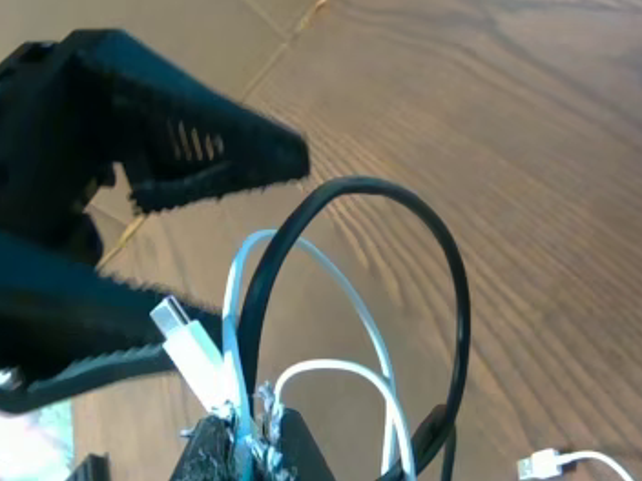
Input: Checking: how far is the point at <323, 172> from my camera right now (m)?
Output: The camera is 0.659 m from the point at <323, 172>.
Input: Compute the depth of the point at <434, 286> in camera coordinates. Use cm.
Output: 48.0 cm or so.
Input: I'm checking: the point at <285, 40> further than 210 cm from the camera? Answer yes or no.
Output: no
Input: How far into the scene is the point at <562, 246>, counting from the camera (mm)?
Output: Estimated at 427 mm.
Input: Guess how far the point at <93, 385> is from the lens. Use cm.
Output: 15.0 cm, roughly.
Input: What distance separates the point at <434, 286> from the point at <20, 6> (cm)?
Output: Best guess: 63.0 cm.
